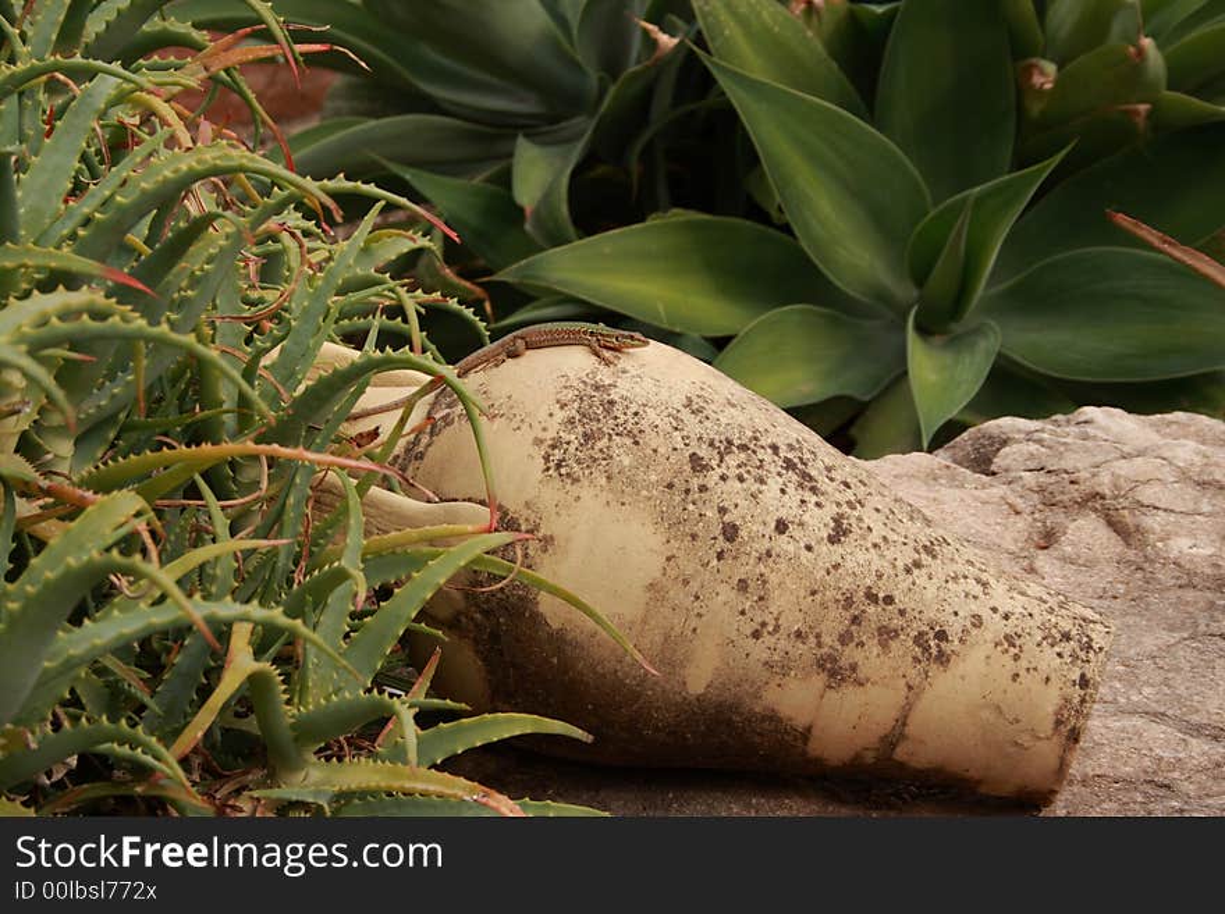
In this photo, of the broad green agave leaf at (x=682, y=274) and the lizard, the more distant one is the broad green agave leaf.
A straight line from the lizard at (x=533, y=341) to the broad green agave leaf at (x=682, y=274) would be 0.79 metres long.
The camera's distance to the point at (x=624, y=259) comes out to 2.17 metres.
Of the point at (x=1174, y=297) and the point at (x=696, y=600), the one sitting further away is the point at (x=1174, y=297).
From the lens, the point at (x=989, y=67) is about 2.17 metres away.
